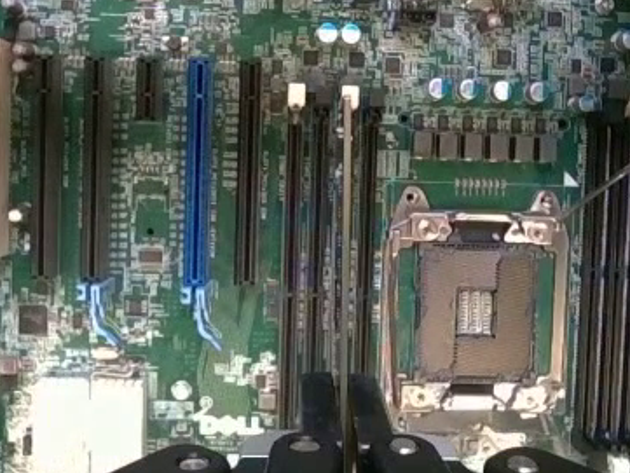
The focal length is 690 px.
distance pixel (295,96) and the CPU socket at pixel (472,297)
around 11.1 cm
Find the depth of pixel (295,96).
around 26.0 cm
Is the CPU socket at pixel (472,297) less than 67 cm from the camera? Answer yes or no.
yes
Depth to pixel (81,234), please.
around 27.4 cm
How far from pixel (287,189) is pixel (164,418)?
around 10.8 cm
What distance separates pixel (253,245) from the camera?
around 28.0 cm
Can you tell how far pixel (245,344) is from the camera?
around 28.7 cm
